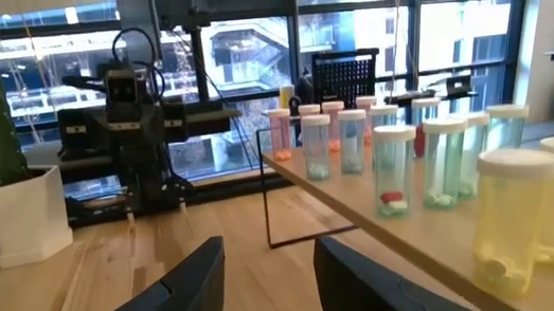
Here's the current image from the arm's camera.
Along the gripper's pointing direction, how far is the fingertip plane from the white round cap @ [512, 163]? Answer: Looks like 3.5 centimetres.
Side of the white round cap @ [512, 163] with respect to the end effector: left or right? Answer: right
